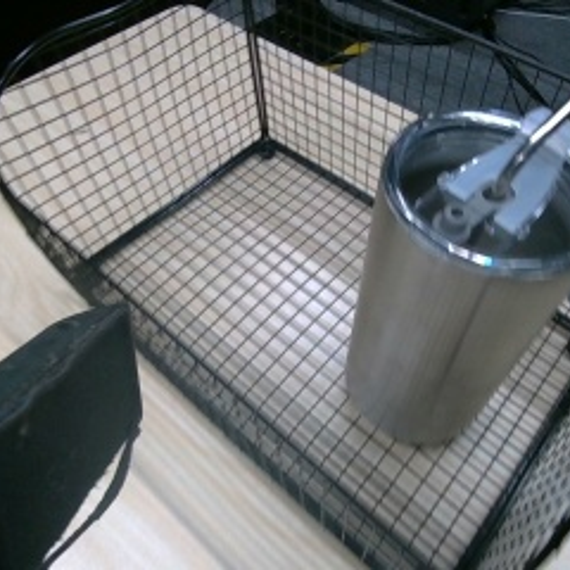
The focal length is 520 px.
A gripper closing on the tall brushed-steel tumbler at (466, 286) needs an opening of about 0.08 m.
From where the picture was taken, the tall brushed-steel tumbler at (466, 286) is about 0.18 m away.
